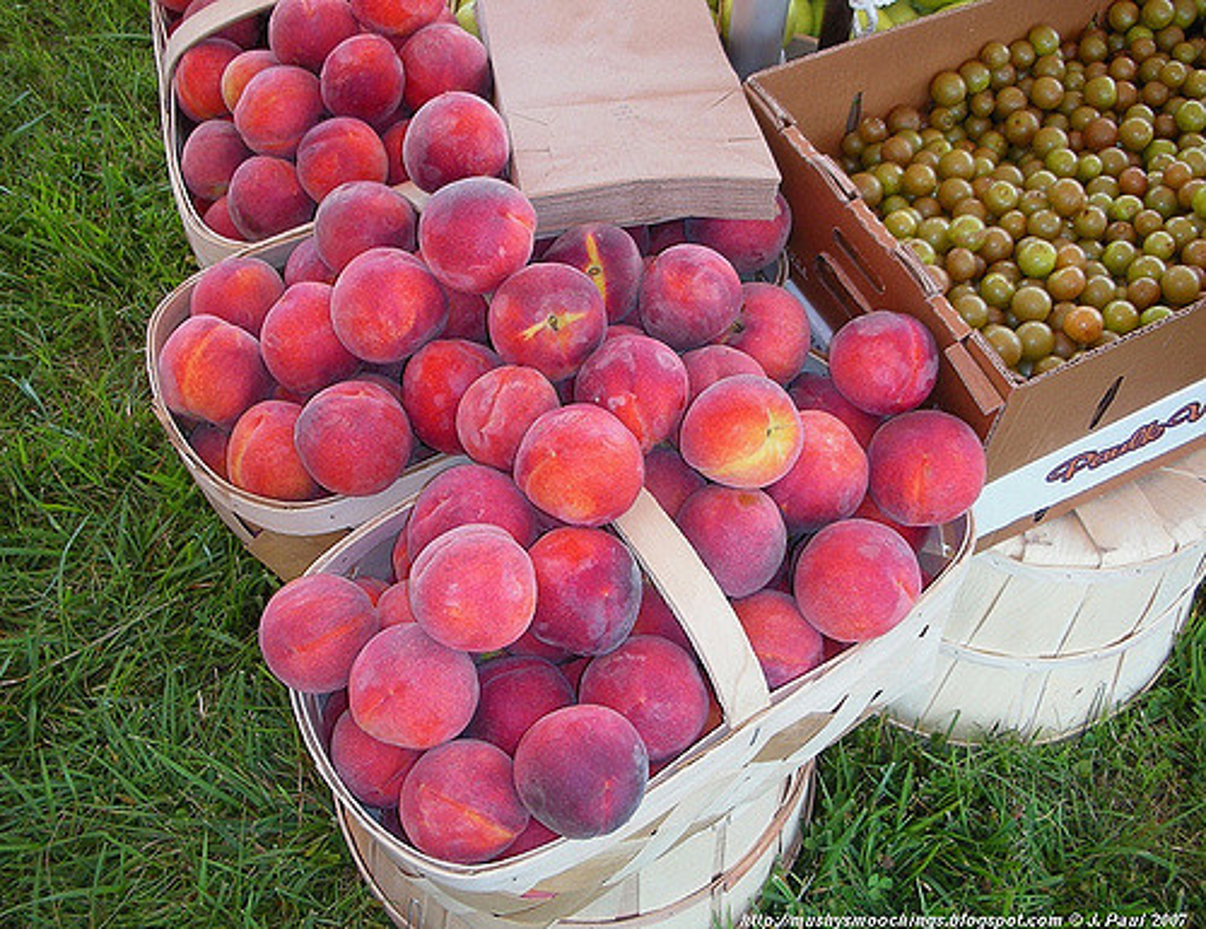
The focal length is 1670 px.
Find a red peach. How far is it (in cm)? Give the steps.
Pixel: (580, 464)
Opposite edges: (522, 442), (640, 491)
Size in the image = √((640 − 522)² + (491 − 442)²) = 128 px
True size ≈ 7.3 cm
Distance = focal length × true size ÷ size in the image = 1670 × 7.3 ÷ 128 = 95.2 cm
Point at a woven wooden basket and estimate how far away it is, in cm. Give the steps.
Pixel: (707, 763)
Opposite edges: (365, 831), (949, 609)
Size in the image = √((949 − 365)² + (831 − 609)²) = 625 px
True size ≈ 36.2 cm
Distance = focal length × true size ÷ size in the image = 1670 × 36.2 ÷ 625 = 96.7 cm
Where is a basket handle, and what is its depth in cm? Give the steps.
Pixel: (698, 606)
Opposite edges: (637, 495), (758, 713)
Size in the image = √((758 − 637)² + (713 − 495)²) = 249 px
True size ≈ 14.1 cm
Distance = focal length × true size ÷ size in the image = 1670 × 14.1 ÷ 249 = 94.6 cm
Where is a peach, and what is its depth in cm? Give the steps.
Pixel: (582, 770)
Opposite edges: (514, 768), (647, 773)
Size in the image = √((647 − 514)² + (773 − 768)²) = 133 px
True size ≈ 7.2 cm
Distance = focal length × true size ÷ size in the image = 1670 × 7.2 ÷ 133 = 90.4 cm
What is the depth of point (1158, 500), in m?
1.26
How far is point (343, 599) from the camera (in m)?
0.99
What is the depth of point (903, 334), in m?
1.07
